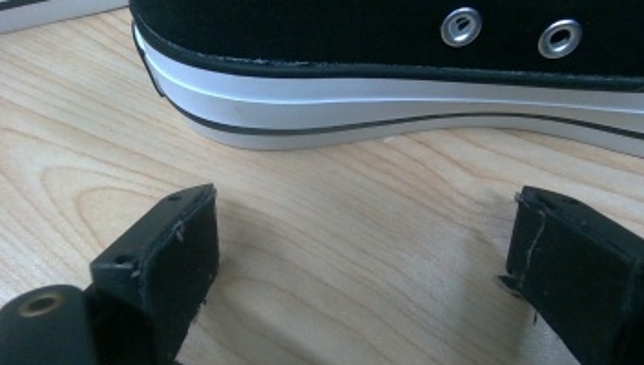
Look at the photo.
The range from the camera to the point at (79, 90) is 13.4 centimetres.
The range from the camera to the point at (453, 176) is 11.6 centimetres.
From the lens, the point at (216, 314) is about 9.8 centimetres away.
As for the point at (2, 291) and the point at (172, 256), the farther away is the point at (2, 291).
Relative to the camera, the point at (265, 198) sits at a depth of 11.4 centimetres.
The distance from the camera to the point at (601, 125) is 11.0 centimetres.
